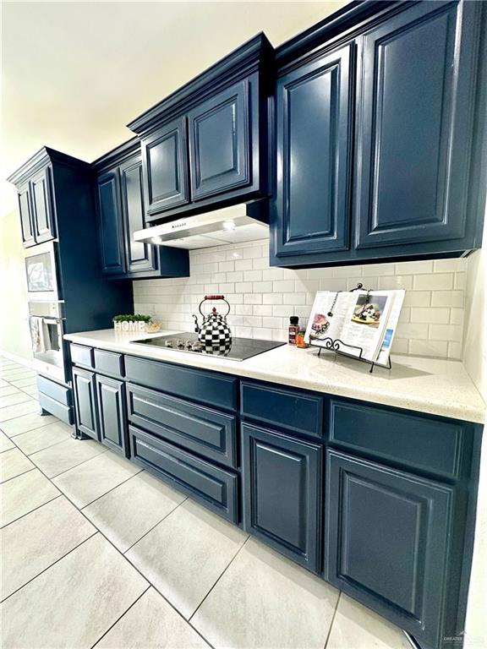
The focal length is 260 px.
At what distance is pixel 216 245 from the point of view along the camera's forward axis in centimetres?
209

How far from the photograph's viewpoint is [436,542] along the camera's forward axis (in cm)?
86

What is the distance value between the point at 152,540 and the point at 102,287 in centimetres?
216

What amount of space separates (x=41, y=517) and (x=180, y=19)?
2890mm

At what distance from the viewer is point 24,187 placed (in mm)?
2551

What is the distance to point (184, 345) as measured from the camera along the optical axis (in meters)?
1.73

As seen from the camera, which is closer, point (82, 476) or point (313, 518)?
point (313, 518)

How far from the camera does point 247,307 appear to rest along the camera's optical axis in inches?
78.8

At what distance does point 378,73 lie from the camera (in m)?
1.06

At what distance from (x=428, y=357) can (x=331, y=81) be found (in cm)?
140

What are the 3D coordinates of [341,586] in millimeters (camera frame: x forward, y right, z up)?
(1076, 413, -1098)

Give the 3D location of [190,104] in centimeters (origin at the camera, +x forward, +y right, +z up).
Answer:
(157, -32, 135)

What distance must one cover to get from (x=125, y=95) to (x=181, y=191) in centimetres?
88

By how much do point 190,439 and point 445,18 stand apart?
7.08 ft

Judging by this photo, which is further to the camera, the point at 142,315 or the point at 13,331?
the point at 13,331

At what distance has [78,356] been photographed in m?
2.24

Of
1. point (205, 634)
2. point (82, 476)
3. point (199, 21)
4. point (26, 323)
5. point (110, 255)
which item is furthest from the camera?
point (26, 323)

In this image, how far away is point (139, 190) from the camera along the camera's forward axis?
2.08 meters

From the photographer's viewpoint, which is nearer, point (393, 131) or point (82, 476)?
point (393, 131)

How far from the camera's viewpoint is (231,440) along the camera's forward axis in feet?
4.37

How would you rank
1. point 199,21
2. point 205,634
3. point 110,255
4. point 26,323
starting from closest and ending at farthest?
point 205,634 < point 199,21 < point 110,255 < point 26,323

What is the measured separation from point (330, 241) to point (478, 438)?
3.09ft

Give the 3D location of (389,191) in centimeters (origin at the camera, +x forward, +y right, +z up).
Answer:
(109, 62, 57)
